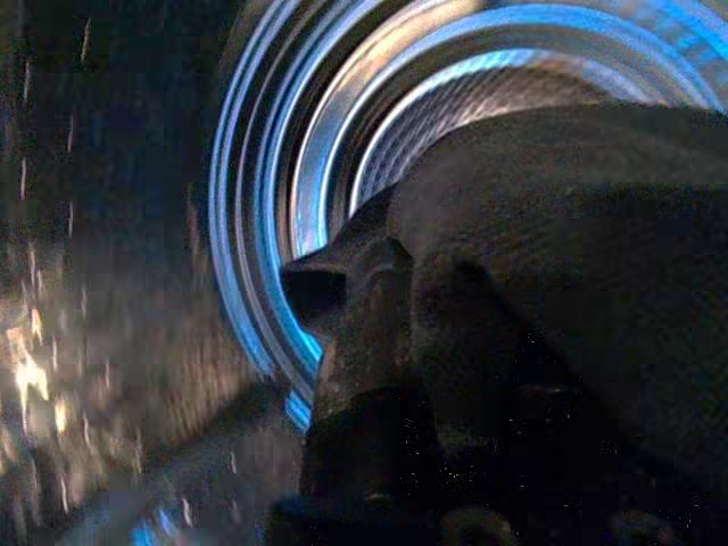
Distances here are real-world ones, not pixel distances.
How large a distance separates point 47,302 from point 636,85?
52.9 cm

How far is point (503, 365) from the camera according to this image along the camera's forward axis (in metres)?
0.061

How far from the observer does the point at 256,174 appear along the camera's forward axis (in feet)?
1.605

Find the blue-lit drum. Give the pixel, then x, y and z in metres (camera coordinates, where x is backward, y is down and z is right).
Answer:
(342, 138), at (-0.493, -0.136, -0.023)

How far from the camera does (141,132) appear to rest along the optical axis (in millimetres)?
429

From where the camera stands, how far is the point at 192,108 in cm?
45.4

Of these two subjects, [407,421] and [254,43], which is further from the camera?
[254,43]

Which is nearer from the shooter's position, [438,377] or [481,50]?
[438,377]

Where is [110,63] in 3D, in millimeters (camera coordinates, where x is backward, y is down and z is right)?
(-383, -169, -213)

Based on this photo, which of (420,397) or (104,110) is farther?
(104,110)

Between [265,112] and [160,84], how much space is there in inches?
3.89

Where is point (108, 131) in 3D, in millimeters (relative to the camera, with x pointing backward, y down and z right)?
(-405, -118, -227)

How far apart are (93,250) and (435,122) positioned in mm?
351

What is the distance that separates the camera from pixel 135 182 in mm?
436

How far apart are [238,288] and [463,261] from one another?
1.526ft

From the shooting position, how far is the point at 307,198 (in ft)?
1.671

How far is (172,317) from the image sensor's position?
46.1 cm

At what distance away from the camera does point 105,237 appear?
421 mm
